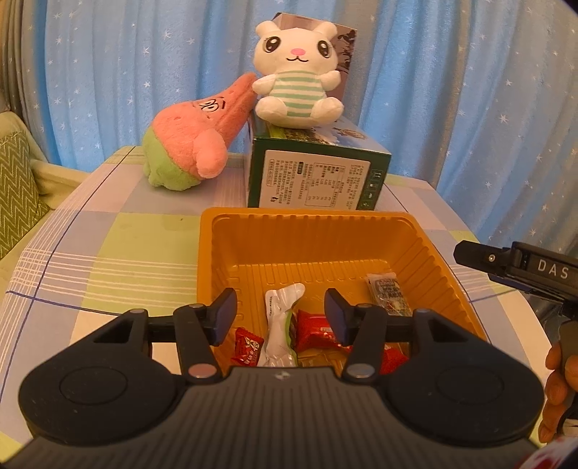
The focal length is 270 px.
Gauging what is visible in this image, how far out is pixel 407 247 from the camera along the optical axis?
0.327 metres

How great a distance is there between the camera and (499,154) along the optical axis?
1.901ft

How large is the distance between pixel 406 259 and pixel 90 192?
0.513 meters

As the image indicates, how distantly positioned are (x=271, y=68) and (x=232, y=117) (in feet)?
0.407

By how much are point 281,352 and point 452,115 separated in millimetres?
645

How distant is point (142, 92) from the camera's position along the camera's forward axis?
2.155 ft

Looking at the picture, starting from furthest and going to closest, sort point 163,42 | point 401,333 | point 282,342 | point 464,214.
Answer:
point 464,214
point 163,42
point 282,342
point 401,333

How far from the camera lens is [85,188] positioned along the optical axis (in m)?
0.391

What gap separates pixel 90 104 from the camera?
2.390ft

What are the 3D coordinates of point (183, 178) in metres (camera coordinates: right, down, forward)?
(-0.154, -0.078, 0.397)

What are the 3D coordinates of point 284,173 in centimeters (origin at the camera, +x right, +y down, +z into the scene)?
(0.3, -7.4, 36.1)

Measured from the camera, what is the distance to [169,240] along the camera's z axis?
33.5 cm

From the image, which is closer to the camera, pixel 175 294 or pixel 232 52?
pixel 175 294

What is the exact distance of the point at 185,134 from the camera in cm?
37.4

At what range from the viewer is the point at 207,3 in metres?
0.500

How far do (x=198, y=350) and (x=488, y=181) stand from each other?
2.881ft

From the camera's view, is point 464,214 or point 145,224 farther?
point 464,214

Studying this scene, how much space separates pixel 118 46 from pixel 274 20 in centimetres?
59.1

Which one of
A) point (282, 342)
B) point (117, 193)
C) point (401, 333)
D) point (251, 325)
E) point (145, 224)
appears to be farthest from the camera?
point (117, 193)

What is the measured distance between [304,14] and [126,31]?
534 mm

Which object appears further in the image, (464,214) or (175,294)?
(464,214)

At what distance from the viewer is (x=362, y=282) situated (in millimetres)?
325

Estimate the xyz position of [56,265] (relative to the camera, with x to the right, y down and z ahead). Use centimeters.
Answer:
(-29.1, 4.8, 25.6)
